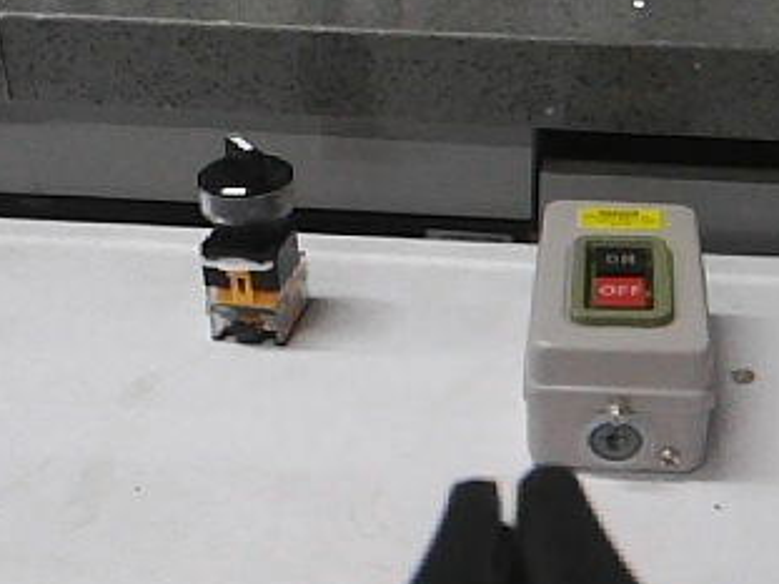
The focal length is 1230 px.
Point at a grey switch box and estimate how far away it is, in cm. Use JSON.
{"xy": [624, 339], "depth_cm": 38.1}
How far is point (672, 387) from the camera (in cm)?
38.0
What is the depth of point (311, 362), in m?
0.459
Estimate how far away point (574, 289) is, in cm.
40.4
